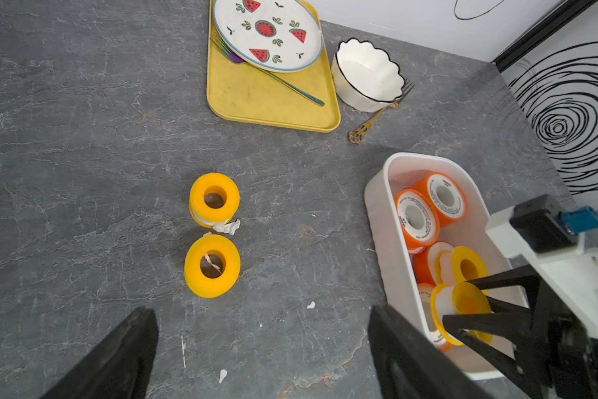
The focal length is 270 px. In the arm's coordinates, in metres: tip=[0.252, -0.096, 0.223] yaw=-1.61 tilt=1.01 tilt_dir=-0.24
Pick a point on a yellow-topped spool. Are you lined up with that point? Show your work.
Yellow-topped spool: pixel (214, 184)
Going straight down, the gripper lands at: (198, 322)
Error right in the image ≈ 0.001 m
Error up in the image ≈ 0.136 m
Image right, in the arm's axes = (cos(yaw), sin(yaw)) = (cos(-1.61), sin(-1.61)) = (-0.039, -0.999)
Image up, in the arm's axes = (-sin(yaw), cos(yaw)) = (0.999, -0.039)
Move = error right × image right + error up × image up = 0.001 × (-0.039, -0.999) + 0.136 × (0.999, -0.039) = (0.136, -0.006) m
New position = tip + move = (0.252, -0.096) + (0.136, -0.006) = (0.388, -0.102) m
Distance to move = √(0.136² + (-0.006)²) = 0.136 m
Lined up (within 0.02 m)? 0.136 ≥ 0.02, so no
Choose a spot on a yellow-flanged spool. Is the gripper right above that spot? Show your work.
Yellow-flanged spool: pixel (212, 244)
Going straight down, the gripper lands at: (198, 322)
Error right in the image ≈ 0.003 m
Error up in the image ≈ 0.069 m
Image right, in the arm's axes = (cos(yaw), sin(yaw)) = (cos(-1.61), sin(-1.61)) = (-0.039, -0.999)
Image up, in the arm's axes = (-sin(yaw), cos(yaw)) = (0.999, -0.039)
Move = error right × image right + error up × image up = 0.003 × (-0.039, -0.999) + 0.069 × (0.999, -0.039) = (0.069, -0.006) m
New position = tip + move = (0.252, -0.096) + (0.069, -0.006) = (0.321, -0.102) m
Distance to move = √(0.069² + (-0.006)²) = 0.069 m
Lined up (within 0.02 m)? 0.069 ≥ 0.02, so no
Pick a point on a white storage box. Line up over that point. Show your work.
White storage box: pixel (407, 167)
Going straight down, the gripper lands at: (198, 322)
Error right in the image ≈ 0.278 m
Error up in the image ≈ 0.189 m
Image right, in the arm's axes = (cos(yaw), sin(yaw)) = (cos(-1.61), sin(-1.61)) = (-0.039, -0.999)
Image up, in the arm's axes = (-sin(yaw), cos(yaw)) = (0.999, -0.039)
Move = error right × image right + error up × image up = 0.278 × (-0.039, -0.999) + 0.189 × (0.999, -0.039) = (0.178, -0.285) m
New position = tip + move = (0.252, -0.096) + (0.178, -0.285) = (0.430, -0.381) m
Distance to move = √(0.178² + (-0.285)²) = 0.336 m
Lined up already (within 0.02 m)? 0.336 ≥ 0.02, so no
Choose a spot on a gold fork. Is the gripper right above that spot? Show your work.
Gold fork: pixel (357, 134)
Going straight down, the gripper lands at: (198, 322)
Error right in the image ≈ 0.234 m
Error up in the image ≈ 0.263 m
Image right, in the arm's axes = (cos(yaw), sin(yaw)) = (cos(-1.61), sin(-1.61)) = (-0.039, -0.999)
Image up, in the arm's axes = (-sin(yaw), cos(yaw)) = (0.999, -0.039)
Move = error right × image right + error up × image up = 0.234 × (-0.039, -0.999) + 0.263 × (0.999, -0.039) = (0.254, -0.244) m
New position = tip + move = (0.252, -0.096) + (0.254, -0.244) = (0.506, -0.340) m
Distance to move = √(0.254² + (-0.244)²) = 0.352 m
Lined up (within 0.02 m)? 0.352 ≥ 0.02, so no
